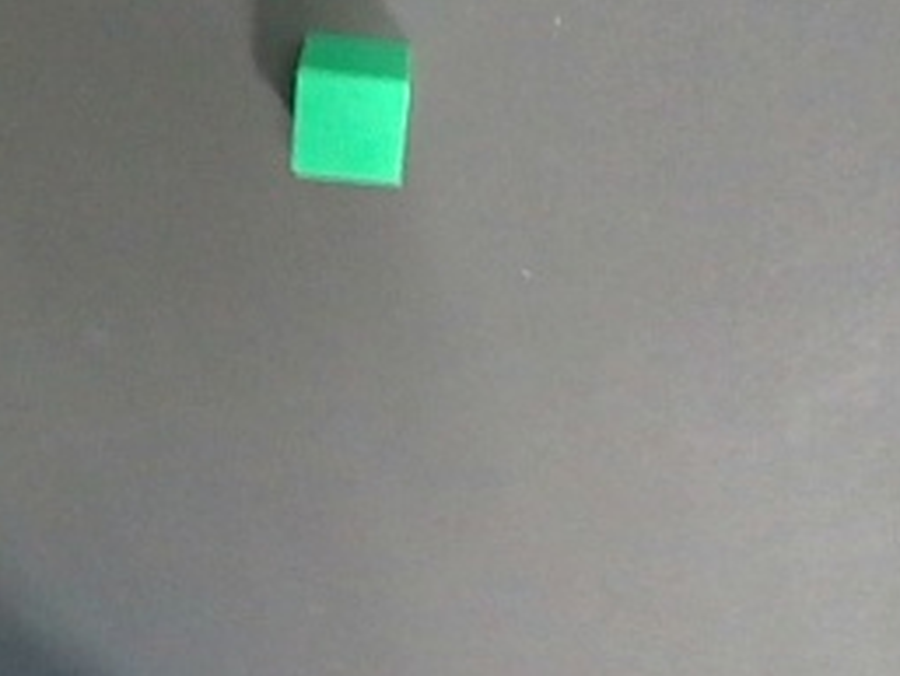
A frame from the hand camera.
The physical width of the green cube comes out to 3.5 cm.
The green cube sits 42.5 cm from the camera.
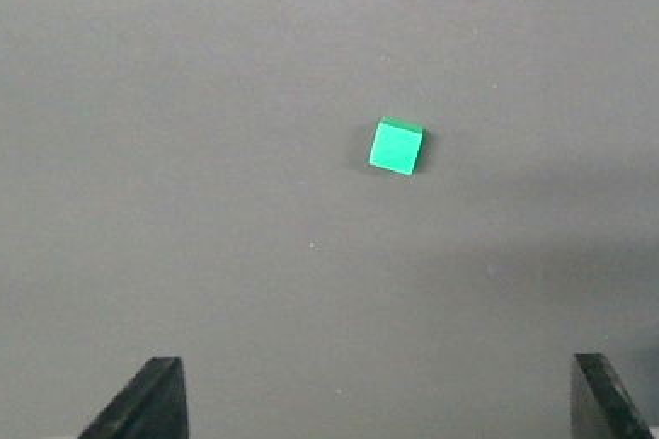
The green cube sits 53.3 cm from the camera.
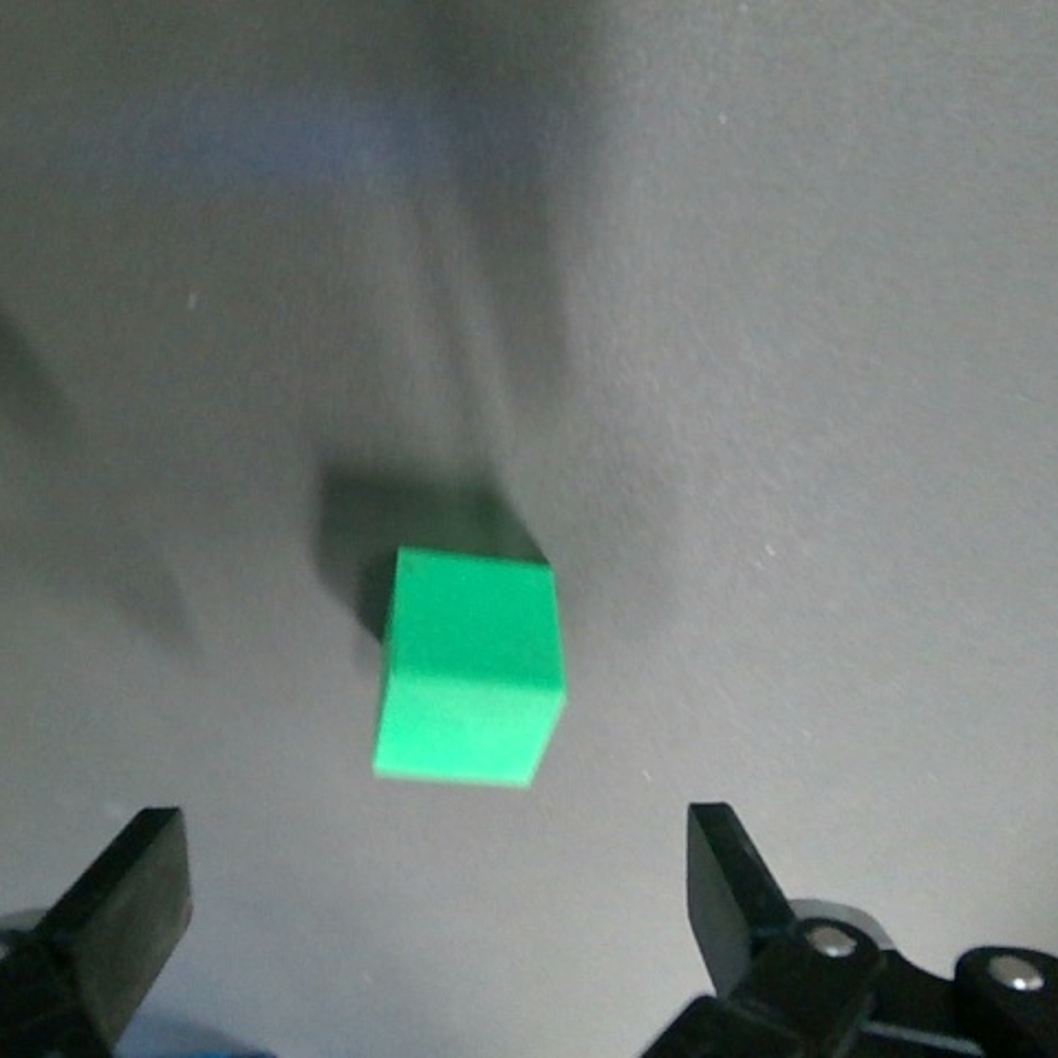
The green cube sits 16.9 cm from the camera.
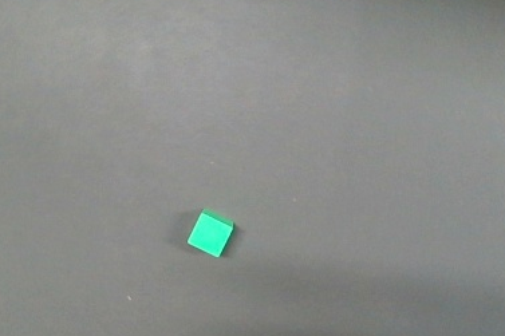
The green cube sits 53.2 cm from the camera.
